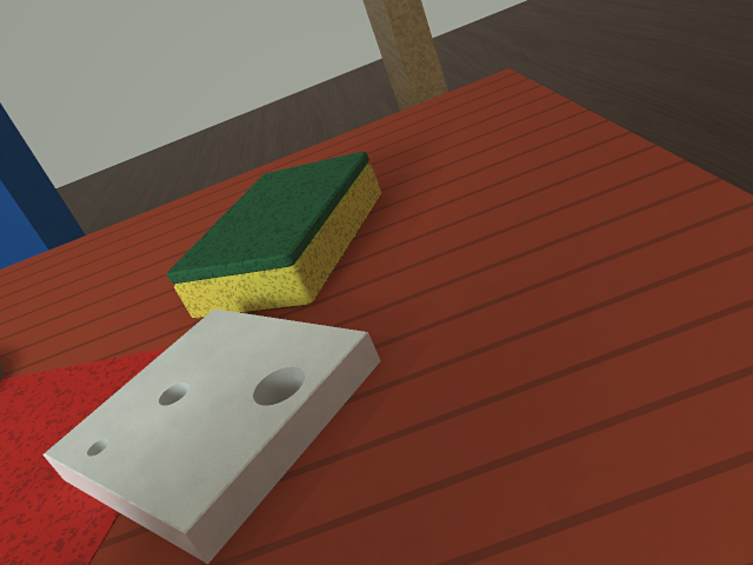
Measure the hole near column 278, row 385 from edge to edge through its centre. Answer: 0.7 in
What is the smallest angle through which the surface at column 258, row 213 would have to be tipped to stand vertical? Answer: 90°
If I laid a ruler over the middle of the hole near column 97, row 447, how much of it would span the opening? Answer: 0.3 in
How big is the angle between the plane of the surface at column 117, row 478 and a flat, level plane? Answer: 0°
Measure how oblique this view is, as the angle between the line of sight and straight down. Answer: 62°
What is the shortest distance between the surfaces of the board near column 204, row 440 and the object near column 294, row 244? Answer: 0.5 in
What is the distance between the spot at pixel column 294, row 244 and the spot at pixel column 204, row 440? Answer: 3.8 in
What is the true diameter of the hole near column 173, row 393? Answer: 0.4 in
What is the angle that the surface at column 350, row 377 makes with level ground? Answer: 90°
